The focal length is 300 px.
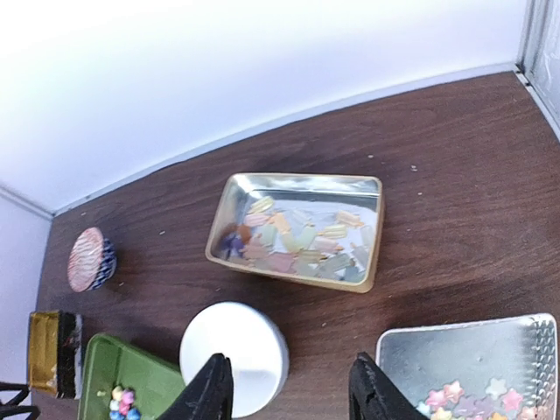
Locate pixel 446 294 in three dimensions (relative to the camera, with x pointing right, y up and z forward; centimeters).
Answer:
(16.8, -8.9, 26.7)

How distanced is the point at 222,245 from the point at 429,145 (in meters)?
0.293

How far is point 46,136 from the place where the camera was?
0.447m

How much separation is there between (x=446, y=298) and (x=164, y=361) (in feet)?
1.132

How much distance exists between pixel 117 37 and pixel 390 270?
450 millimetres

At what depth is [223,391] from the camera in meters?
0.083

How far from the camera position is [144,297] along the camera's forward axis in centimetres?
41.7

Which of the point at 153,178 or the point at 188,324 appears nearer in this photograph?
the point at 188,324

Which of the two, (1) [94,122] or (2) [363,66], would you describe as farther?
(1) [94,122]

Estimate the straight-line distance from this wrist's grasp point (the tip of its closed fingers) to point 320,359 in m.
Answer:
0.229

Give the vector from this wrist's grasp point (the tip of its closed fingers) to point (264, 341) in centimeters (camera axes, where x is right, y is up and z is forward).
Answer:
(-2.0, -7.0, 16.7)

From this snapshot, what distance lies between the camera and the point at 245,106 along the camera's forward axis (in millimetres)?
444

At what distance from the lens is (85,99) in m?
0.391

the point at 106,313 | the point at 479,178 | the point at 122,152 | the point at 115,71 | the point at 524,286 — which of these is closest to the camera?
the point at 524,286

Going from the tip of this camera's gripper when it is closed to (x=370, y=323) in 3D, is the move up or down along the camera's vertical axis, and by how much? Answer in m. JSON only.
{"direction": "down", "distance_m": 0.066}

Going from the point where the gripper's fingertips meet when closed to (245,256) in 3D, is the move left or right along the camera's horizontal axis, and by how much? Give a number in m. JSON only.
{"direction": "left", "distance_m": 0.052}

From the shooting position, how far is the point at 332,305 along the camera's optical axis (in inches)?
12.25

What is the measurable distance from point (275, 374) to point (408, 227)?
208 mm

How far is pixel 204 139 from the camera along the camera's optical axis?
50.5 cm

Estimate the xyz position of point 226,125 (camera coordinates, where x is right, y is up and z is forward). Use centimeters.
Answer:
(-9.8, 13.8, 47.9)

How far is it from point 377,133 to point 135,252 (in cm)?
43.1

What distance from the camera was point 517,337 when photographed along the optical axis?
0.214m

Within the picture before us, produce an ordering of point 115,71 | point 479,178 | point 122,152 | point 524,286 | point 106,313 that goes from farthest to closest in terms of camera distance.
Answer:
point 122,152, point 106,313, point 115,71, point 479,178, point 524,286

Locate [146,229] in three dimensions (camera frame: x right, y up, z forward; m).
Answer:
(-0.238, -0.037, 0.475)

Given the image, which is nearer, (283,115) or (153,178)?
(283,115)

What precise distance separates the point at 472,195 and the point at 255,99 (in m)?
0.333

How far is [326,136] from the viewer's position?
407 millimetres
